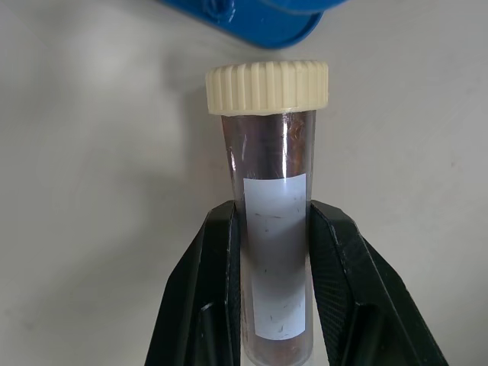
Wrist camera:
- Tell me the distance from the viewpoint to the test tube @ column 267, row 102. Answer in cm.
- 7.3 centimeters
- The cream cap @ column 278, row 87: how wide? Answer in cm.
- 1.2 centimeters
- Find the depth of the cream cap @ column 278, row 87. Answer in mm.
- 72 millimeters
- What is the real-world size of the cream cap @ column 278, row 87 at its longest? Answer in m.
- 0.032 meters
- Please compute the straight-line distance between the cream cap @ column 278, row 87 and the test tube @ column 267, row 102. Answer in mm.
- 4 millimeters
